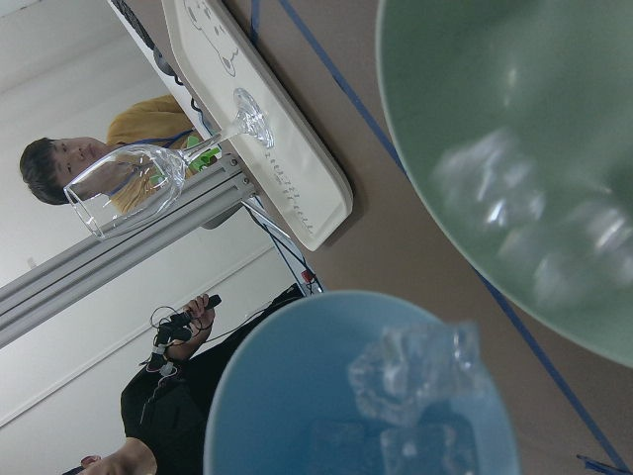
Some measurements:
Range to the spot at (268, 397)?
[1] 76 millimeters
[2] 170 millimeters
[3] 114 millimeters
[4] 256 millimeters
2

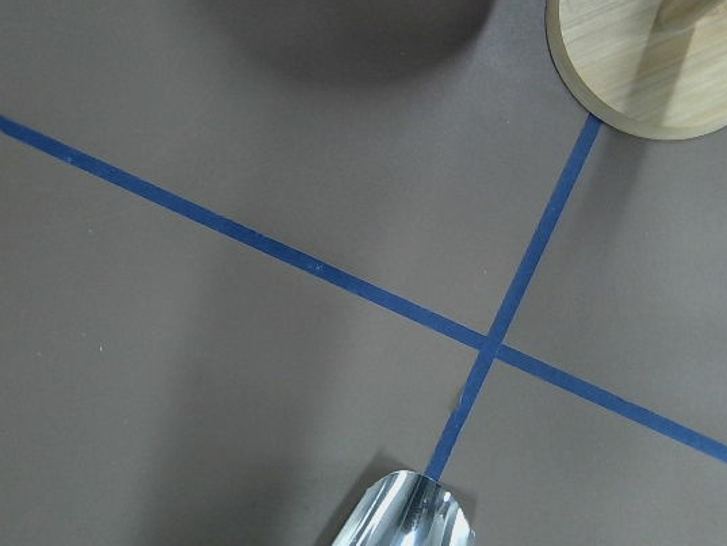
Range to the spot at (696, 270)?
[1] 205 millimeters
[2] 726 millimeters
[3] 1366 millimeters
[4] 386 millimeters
4

